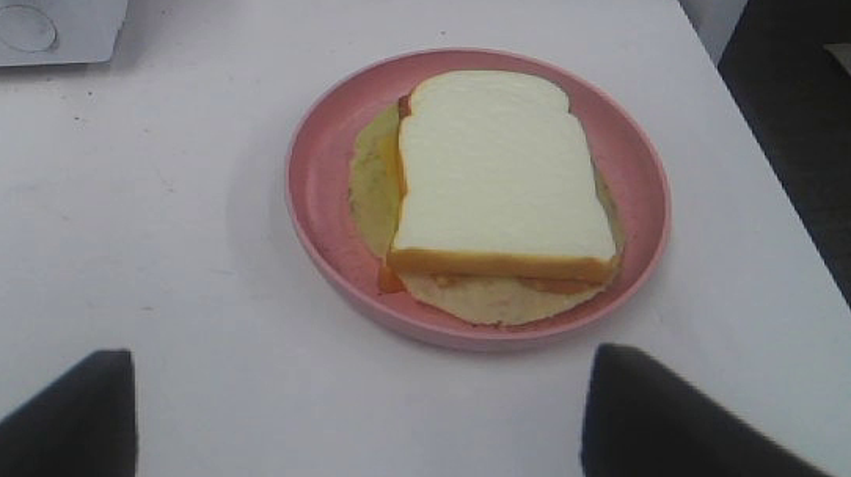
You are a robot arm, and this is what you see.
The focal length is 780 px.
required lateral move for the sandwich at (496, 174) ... right
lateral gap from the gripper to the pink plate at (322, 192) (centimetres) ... left 1.5
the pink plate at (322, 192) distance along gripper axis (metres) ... 0.319
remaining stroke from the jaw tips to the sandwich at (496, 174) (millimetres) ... 277
